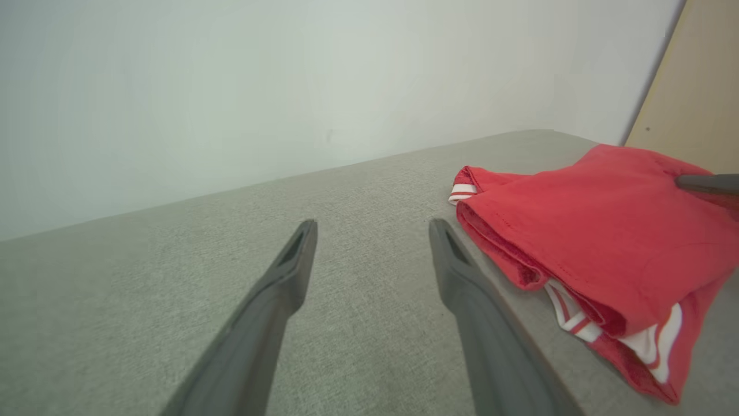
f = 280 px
> Ranking pixel 443,258 and pixel 558,201 by distance from the camera, which comes out farther?
Options: pixel 558,201 | pixel 443,258
pixel 558,201
> So how far away from us is pixel 292,274 in this picture?
Options: 0.312m | 0.157m | 0.079m
0.079m
> Depth comparison between pixel 80,78 and pixel 283,374: which is farther?
Options: pixel 283,374 | pixel 80,78
pixel 80,78
